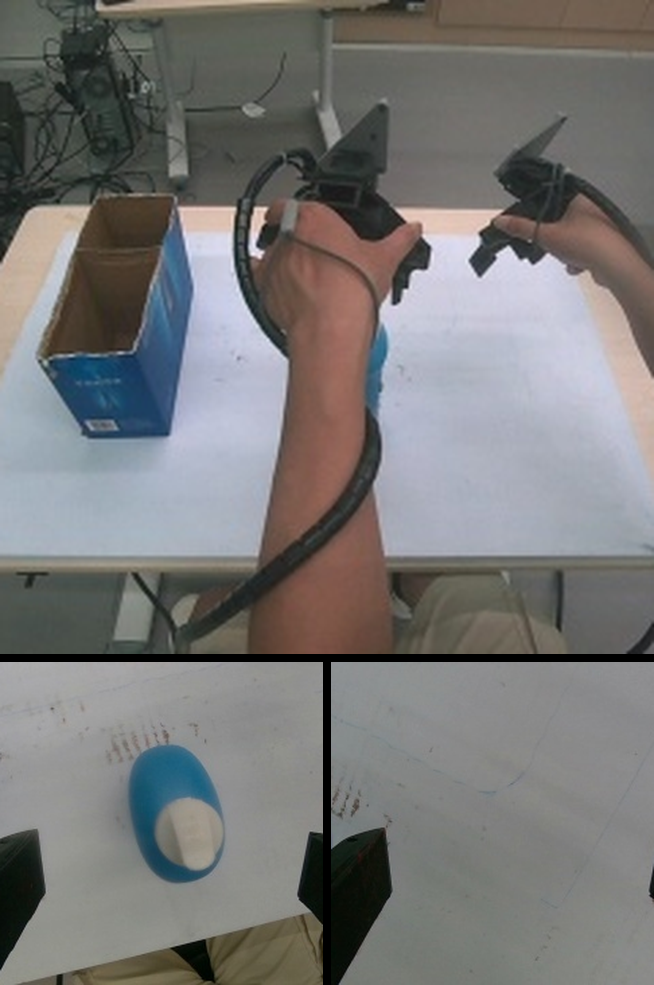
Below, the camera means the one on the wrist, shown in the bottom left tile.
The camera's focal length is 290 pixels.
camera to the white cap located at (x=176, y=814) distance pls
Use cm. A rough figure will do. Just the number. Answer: 14
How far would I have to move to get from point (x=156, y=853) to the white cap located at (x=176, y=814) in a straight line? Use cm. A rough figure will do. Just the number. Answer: 3
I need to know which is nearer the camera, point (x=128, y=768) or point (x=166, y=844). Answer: point (x=166, y=844)
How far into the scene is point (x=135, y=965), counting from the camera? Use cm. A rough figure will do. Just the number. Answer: 50
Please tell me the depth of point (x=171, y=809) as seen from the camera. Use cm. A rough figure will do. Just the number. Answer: 14
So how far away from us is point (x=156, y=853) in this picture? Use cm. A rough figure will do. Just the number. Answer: 16
